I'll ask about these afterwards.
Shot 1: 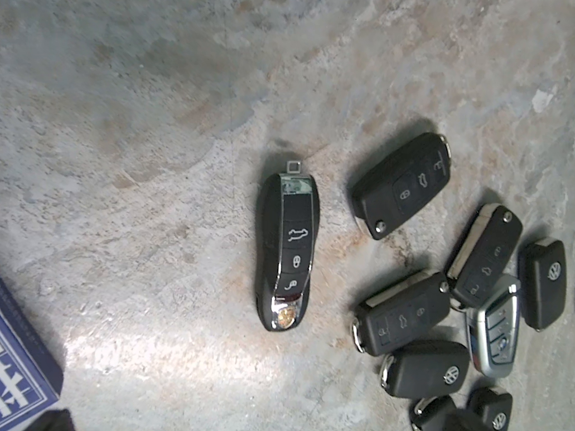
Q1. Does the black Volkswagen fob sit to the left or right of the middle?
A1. right

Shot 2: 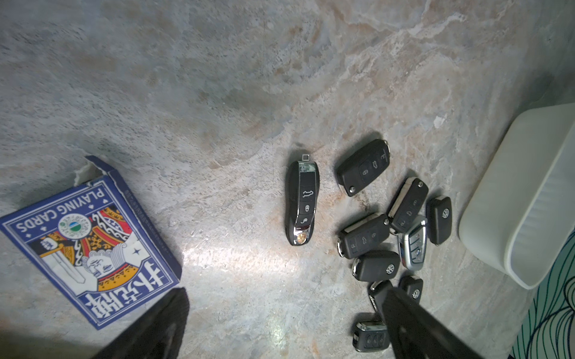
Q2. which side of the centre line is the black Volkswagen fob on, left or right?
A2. right

